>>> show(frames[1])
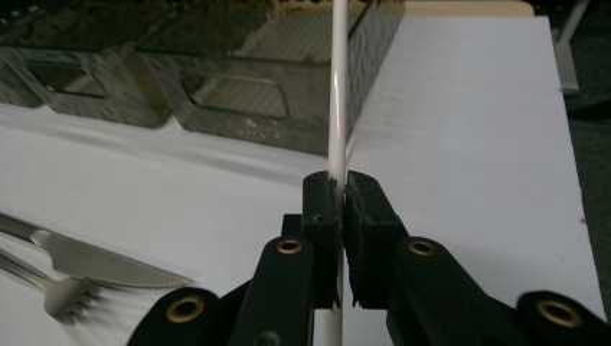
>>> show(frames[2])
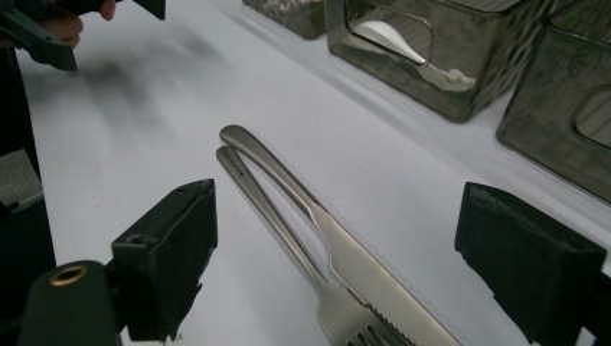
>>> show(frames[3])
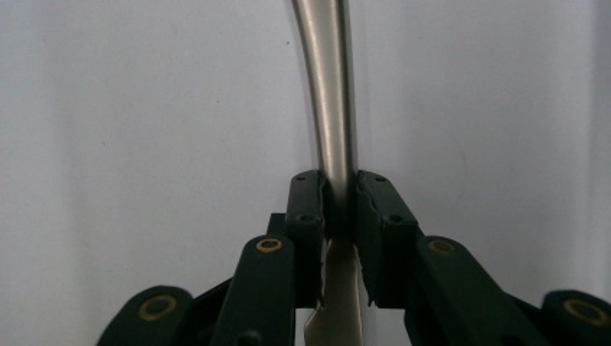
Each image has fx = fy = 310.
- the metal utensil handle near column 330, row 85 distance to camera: 8 centimeters
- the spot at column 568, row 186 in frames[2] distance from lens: 18 centimeters
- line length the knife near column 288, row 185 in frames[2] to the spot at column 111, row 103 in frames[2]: 21 centimeters
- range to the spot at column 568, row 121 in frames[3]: 11 centimeters
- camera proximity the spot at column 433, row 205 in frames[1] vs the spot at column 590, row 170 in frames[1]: the spot at column 433, row 205 in frames[1]
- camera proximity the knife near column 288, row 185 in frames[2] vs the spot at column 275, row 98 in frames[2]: the knife near column 288, row 185 in frames[2]
